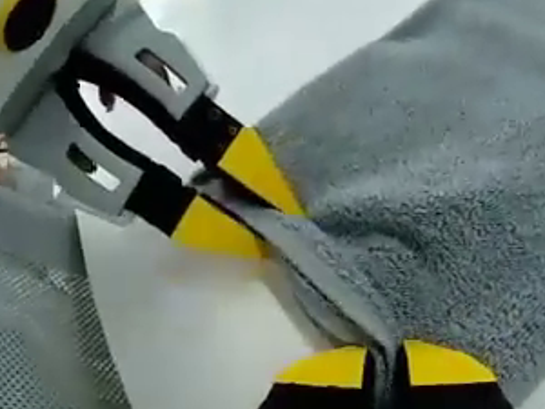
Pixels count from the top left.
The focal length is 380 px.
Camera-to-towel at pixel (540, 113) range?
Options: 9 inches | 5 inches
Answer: 5 inches
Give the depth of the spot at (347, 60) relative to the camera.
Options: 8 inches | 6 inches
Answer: 8 inches
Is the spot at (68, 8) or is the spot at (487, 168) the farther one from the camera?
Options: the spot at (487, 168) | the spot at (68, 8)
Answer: the spot at (487, 168)
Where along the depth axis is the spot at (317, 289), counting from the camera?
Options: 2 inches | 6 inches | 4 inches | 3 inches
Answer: 6 inches
